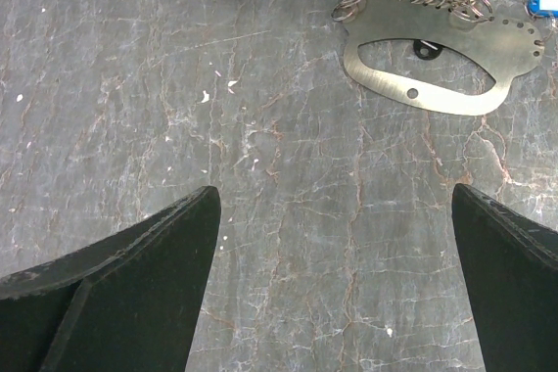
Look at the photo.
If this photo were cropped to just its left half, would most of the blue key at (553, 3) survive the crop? no
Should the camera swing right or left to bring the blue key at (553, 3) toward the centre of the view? right
